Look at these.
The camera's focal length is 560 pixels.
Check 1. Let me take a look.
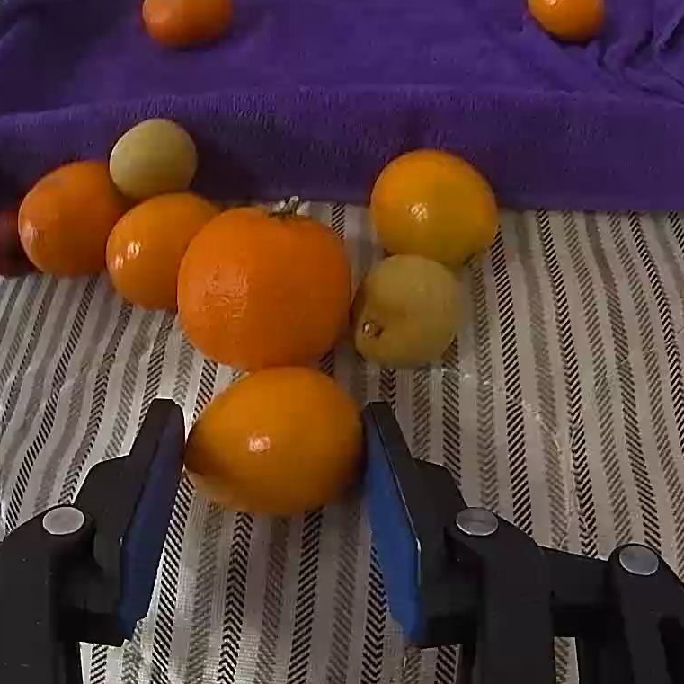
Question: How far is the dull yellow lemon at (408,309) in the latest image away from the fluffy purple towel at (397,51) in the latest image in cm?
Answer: Somewhere around 13.2 centimetres.

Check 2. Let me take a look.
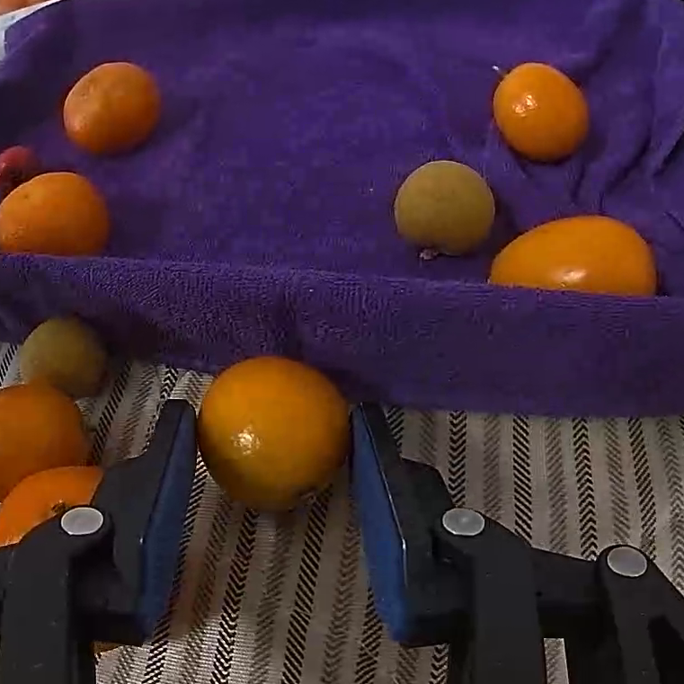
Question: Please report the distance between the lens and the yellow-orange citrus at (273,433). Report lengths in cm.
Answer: About 10.6 centimetres.

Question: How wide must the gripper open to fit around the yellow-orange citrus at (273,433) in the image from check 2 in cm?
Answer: roughly 3.2 centimetres

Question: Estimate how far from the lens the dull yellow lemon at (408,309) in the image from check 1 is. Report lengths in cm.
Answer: 12.2 centimetres.

